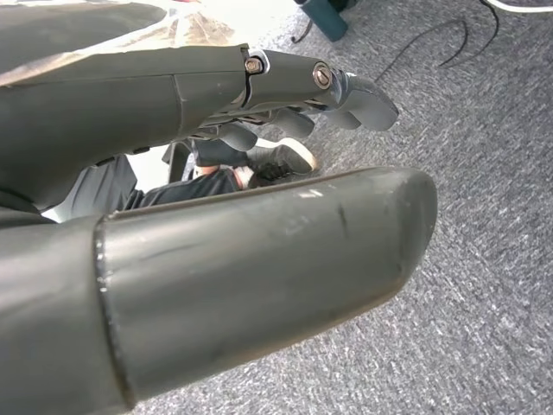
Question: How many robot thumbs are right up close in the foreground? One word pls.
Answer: One

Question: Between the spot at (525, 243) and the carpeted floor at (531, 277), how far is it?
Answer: 0.058 m.

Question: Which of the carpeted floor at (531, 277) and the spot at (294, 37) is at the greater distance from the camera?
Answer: The spot at (294, 37).

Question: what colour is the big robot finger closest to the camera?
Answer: It's dark grey.

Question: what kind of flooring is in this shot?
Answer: The floor is covered in speckled grey carpet.

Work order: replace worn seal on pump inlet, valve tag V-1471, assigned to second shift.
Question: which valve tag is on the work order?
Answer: Valve tag V-1471

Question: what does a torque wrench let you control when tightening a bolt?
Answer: The tightening torque applied

